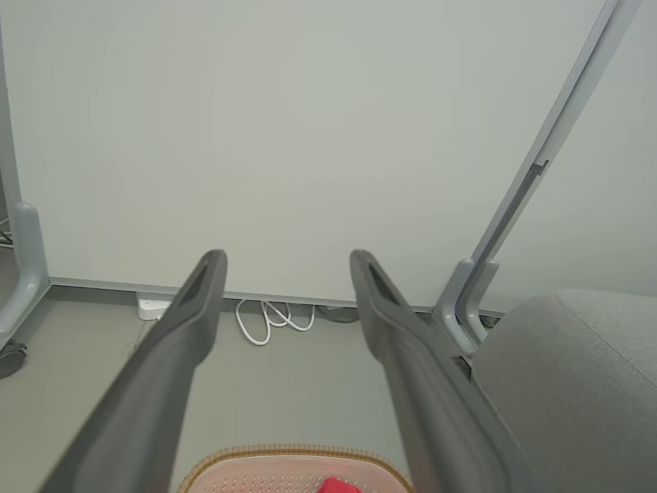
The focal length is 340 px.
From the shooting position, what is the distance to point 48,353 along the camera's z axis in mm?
582

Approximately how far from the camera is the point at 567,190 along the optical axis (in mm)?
814

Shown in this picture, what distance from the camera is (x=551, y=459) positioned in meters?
0.508

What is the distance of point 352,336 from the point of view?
2.837 ft

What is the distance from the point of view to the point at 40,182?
540 millimetres

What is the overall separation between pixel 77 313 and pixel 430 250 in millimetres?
802

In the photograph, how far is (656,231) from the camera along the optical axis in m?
0.957

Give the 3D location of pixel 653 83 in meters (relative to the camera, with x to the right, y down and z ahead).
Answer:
(0.677, -0.338, 0.706)

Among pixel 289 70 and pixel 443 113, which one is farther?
pixel 443 113

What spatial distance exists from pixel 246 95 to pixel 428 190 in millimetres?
413

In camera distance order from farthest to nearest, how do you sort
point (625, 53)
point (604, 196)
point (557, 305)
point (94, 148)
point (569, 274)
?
point (569, 274), point (604, 196), point (625, 53), point (557, 305), point (94, 148)

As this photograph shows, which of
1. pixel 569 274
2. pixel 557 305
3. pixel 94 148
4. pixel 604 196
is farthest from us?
pixel 569 274

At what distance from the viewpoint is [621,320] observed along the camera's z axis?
1.741 feet

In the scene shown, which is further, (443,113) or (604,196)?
(604,196)

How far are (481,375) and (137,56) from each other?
817 millimetres

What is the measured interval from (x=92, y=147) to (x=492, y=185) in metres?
0.790

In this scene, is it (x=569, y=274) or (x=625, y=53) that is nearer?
(x=625, y=53)

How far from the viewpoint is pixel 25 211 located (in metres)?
0.551

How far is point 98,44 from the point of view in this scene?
0.459 metres

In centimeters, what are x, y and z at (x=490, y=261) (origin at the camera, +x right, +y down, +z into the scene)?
(40.6, 3.8, 88.1)

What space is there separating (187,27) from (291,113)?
0.673 ft

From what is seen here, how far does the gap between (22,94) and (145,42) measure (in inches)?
8.42

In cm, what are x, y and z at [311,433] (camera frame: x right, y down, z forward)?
(-3.2, 33.8, 61.1)
